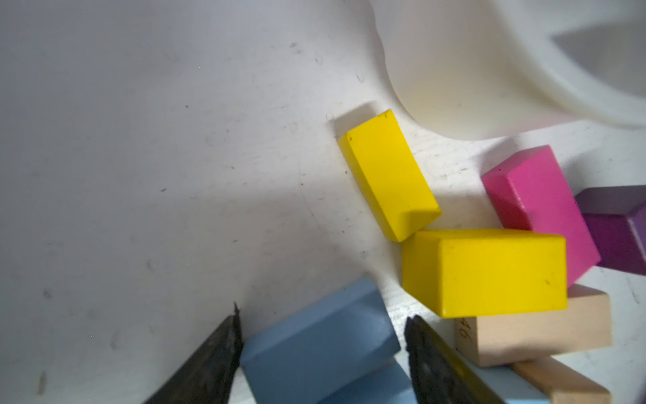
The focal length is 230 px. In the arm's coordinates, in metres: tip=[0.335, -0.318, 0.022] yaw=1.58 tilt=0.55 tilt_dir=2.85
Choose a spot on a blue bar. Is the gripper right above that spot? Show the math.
Blue bar: pixel (318, 342)
Spot straight below the gripper: (321, 325)
Gap right in the picture ≈ -0.002 m
Gap up in the picture ≈ -0.004 m
Picture right, in the arm's axes = (cos(yaw), sin(yaw)) = (cos(1.58), sin(1.58)) = (-0.009, 1.000)
Picture up, in the arm's axes = (-sin(yaw), cos(yaw)) = (-1.000, -0.009)
Move = gap right × picture right + gap up × picture up = -0.002 × (-0.009, 1.000) + (-0.004) × (-1.000, -0.009) = (0.004, -0.002) m
Target = tip + move = (0.335, -0.318) + (0.004, -0.002) = (0.339, -0.320) m
Length of the move = √(0.004² + (-0.002)²) = 0.004 m
Lined up (within 0.02 m)? 0.004 < 0.02, so yes
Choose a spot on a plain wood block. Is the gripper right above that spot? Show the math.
Plain wood block: pixel (538, 325)
Spot straight below the gripper: (321, 325)
Gap right in the picture ≈ 0.101 m
Gap up in the picture ≈ -0.006 m
Picture right, in the arm's axes = (cos(yaw), sin(yaw)) = (cos(1.58), sin(1.58)) = (-0.009, 1.000)
Picture up, in the arm's axes = (-sin(yaw), cos(yaw)) = (-1.000, -0.009)
Move = gap right × picture right + gap up × picture up = 0.101 × (-0.009, 1.000) + (-0.006) × (-1.000, -0.009) = (0.005, 0.101) m
Target = tip + move = (0.335, -0.318) + (0.005, 0.101) = (0.340, -0.217) m
Length of the move = √(0.005² + 0.101²) = 0.101 m
Lined up (within 0.02 m)? 0.101 ≥ 0.02, so no
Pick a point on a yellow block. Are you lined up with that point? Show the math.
Yellow block: pixel (485, 272)
Spot straight below the gripper: (321, 325)
Gap right in the picture ≈ 0.060 m
Gap up in the picture ≈ 0.022 m
Picture right, in the arm's axes = (cos(yaw), sin(yaw)) = (cos(1.58), sin(1.58)) = (-0.009, 1.000)
Picture up, in the arm's axes = (-sin(yaw), cos(yaw)) = (-1.000, -0.009)
Move = gap right × picture right + gap up × picture up = 0.060 × (-0.009, 1.000) + 0.022 × (-1.000, -0.009) = (-0.023, 0.060) m
Target = tip + move = (0.335, -0.318) + (-0.023, 0.060) = (0.312, -0.258) m
Length of the move = √((-0.023)² + 0.060²) = 0.064 m
Lined up (within 0.02 m)? 0.064 ≥ 0.02, so no
